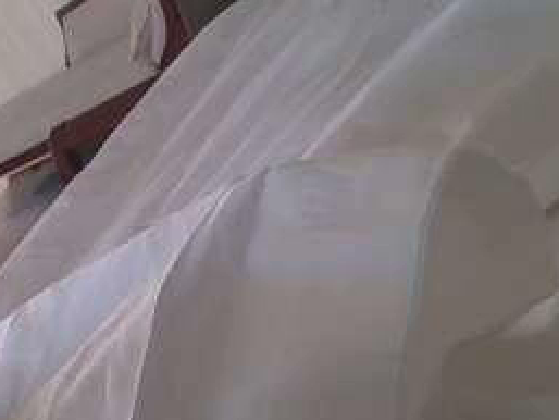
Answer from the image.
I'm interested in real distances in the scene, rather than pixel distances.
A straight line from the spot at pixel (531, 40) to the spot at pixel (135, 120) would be 1.0 meters long.
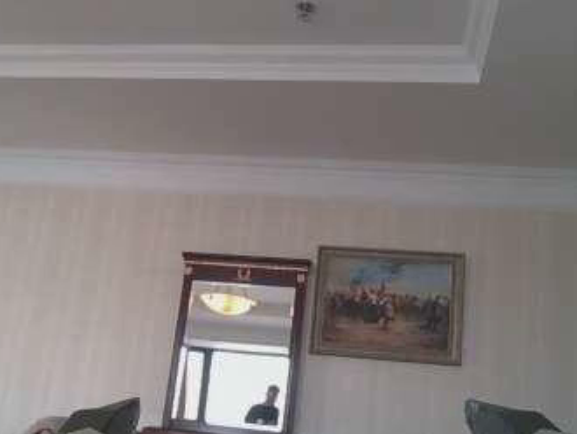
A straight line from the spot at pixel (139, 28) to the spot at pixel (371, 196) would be 1.5 meters long.
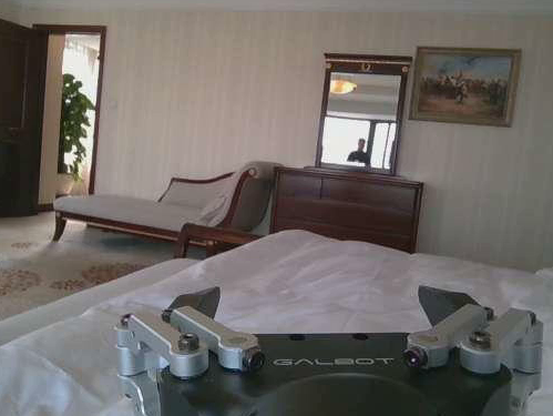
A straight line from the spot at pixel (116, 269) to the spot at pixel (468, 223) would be 2.7 meters long.
